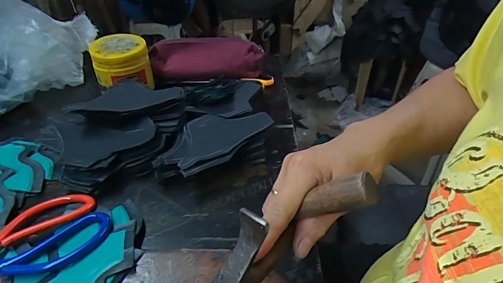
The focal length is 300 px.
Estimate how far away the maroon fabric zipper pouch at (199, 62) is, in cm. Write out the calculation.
Edges: (150, 60), (264, 54)
Real size ≈ 23.6 cm
Size in the image = sqrt((264 - 150)^2 + (60 - 54)^2) = 114 px
Distance from the camera = focal length * real size / size in the image = 300 * 23.6 / 114 = 62.1 cm
